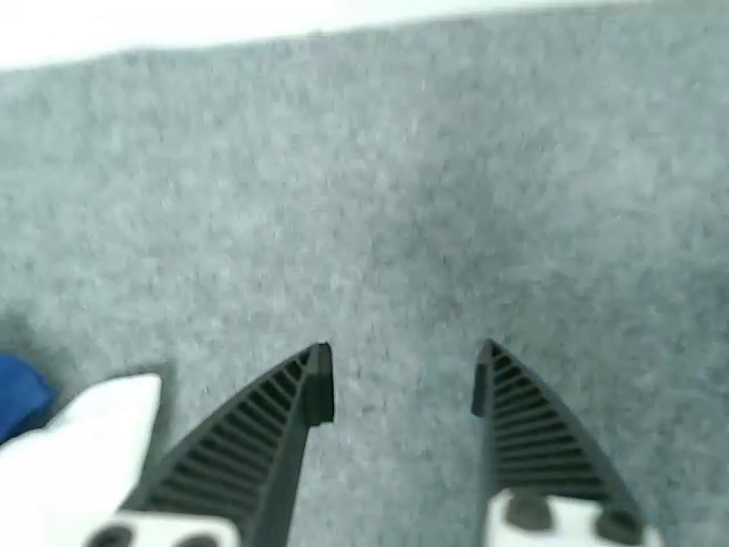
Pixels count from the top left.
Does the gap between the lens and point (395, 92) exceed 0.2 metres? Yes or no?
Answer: Yes.
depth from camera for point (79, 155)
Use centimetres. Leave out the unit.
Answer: 29.2
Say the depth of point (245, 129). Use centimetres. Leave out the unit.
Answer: 29.4
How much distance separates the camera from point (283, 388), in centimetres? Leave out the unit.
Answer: 11.4
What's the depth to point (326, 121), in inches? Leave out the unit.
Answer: 11.6
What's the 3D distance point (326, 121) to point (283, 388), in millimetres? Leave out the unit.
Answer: 213
